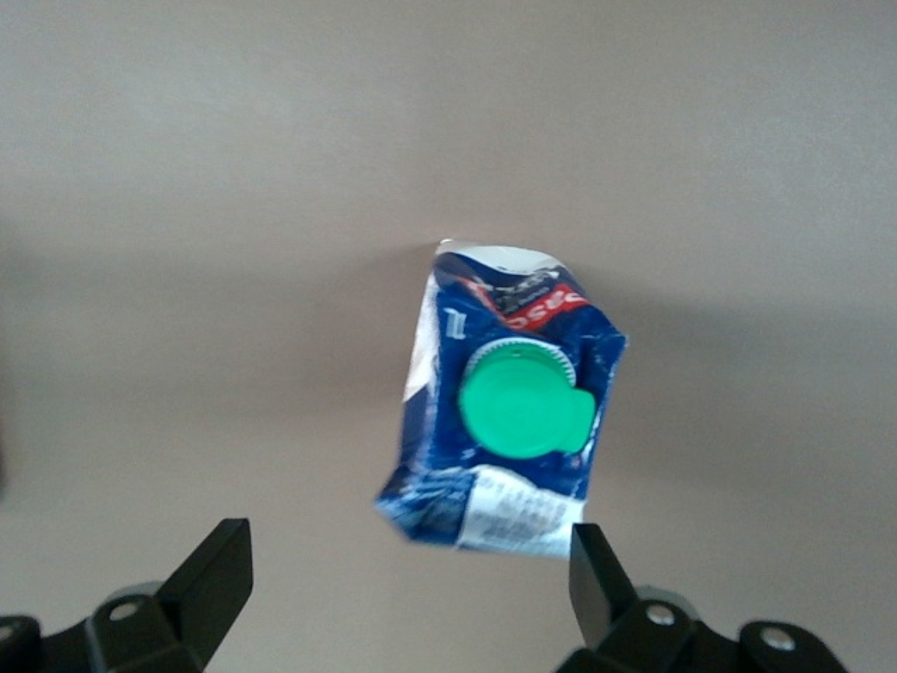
[request] Can you estimate how wide the green cap at pixel (524, 410) actually is? Tell me briefly.
[reply] It measures about 0.037 metres.
[request] camera to the green cap at pixel (524, 410) distance pls
Tell me briefly.
[reply] It's roughly 0.151 metres from the lens.
